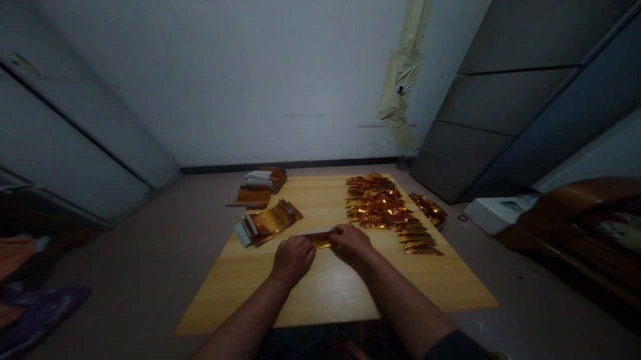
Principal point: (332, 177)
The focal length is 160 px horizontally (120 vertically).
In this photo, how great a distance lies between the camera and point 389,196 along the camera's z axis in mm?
560

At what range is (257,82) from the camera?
123.6cm

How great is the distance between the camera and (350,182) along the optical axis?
0.682 meters

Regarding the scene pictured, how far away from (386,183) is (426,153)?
1019 mm

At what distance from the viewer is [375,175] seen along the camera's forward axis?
2.451 ft

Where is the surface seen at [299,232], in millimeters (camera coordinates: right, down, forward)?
(-98, 213, 463)

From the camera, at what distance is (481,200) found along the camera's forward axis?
3.534 feet

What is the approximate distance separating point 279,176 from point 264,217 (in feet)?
0.811

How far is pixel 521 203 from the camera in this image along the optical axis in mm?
1044

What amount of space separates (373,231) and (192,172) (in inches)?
90.05

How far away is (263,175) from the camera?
0.593 meters

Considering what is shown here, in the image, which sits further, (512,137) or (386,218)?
(512,137)

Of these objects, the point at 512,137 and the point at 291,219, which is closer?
the point at 291,219

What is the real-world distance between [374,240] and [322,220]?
6.70 inches

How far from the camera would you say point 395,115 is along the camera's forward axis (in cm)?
151.8

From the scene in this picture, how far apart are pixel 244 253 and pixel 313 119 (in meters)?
1.519

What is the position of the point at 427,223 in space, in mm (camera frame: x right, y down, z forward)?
(292, 187, 488)

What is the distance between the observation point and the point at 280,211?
0.499 meters

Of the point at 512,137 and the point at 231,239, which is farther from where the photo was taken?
the point at 512,137

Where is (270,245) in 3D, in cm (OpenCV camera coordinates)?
(-16.7, 24.1, 42.5)

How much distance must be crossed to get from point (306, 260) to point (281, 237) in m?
0.124
